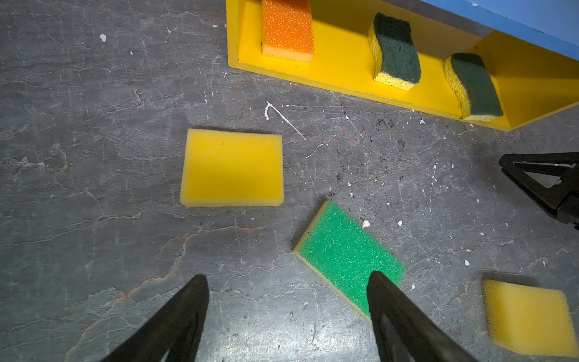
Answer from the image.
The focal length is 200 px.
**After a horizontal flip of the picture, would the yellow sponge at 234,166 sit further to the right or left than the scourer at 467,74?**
right

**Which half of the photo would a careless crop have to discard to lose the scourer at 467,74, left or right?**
right

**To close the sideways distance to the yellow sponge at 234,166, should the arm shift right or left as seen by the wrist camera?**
left

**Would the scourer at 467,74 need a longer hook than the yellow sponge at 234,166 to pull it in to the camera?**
yes

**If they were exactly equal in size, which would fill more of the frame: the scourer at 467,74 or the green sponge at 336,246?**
the green sponge

